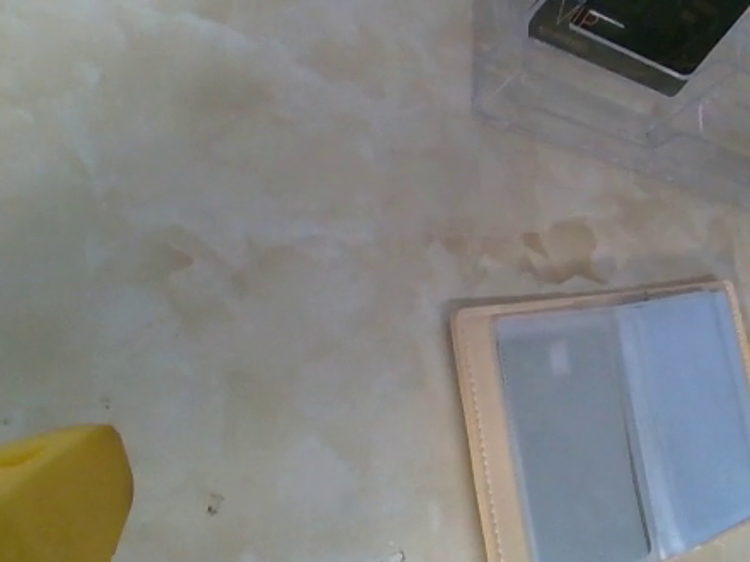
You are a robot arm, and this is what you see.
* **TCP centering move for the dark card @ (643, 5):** right 6.9cm and up 3.4cm
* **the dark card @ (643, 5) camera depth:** 25.3cm
